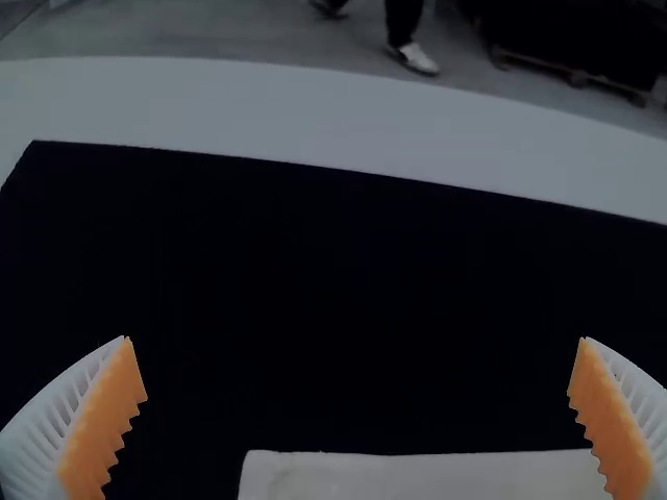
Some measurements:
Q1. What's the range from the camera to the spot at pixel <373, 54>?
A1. about 2.61 m

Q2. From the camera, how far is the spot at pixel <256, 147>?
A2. about 0.61 m

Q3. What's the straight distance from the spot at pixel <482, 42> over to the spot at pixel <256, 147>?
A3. about 2.79 m

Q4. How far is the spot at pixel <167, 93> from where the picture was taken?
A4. about 0.67 m

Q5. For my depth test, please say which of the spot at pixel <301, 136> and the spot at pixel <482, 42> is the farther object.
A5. the spot at pixel <482, 42>

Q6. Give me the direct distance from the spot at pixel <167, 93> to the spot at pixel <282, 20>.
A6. about 2.35 m

